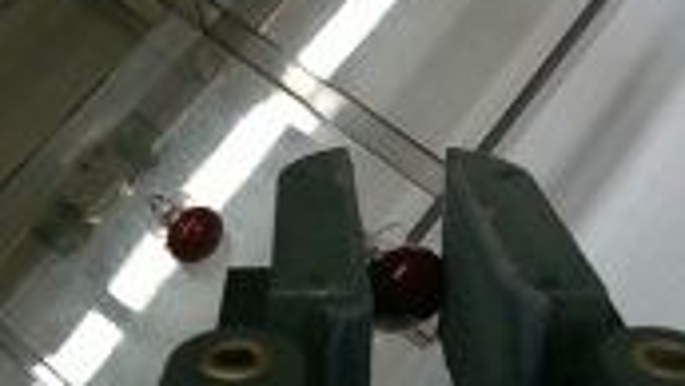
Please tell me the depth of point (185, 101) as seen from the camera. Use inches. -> 8.3 inches
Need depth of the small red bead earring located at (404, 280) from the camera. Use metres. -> 0.097 metres
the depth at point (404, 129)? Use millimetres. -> 210 millimetres
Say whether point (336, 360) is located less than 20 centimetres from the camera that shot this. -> yes
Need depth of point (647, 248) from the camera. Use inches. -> 7.6 inches
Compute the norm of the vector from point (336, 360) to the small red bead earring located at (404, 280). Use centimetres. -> 2.2 centimetres
